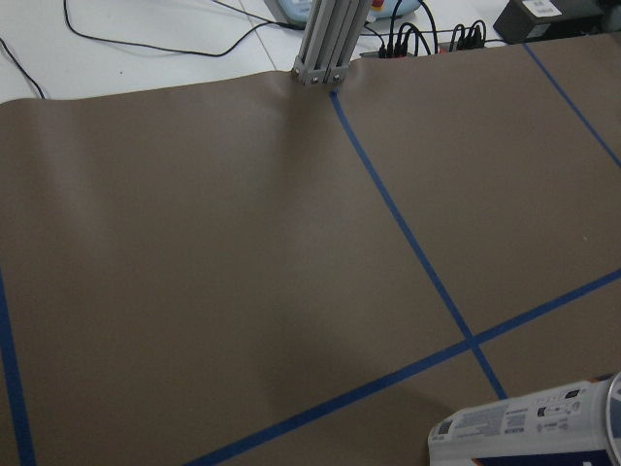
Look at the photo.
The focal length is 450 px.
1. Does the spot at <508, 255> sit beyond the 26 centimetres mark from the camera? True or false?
True.
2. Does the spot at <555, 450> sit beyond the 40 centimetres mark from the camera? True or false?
False.
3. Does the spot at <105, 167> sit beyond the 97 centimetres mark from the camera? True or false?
False.
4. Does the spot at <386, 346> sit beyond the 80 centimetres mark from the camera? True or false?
False.
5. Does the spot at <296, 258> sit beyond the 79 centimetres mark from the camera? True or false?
False.
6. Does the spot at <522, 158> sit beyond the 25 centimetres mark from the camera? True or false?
True.
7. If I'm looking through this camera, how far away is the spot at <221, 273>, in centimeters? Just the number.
43.8
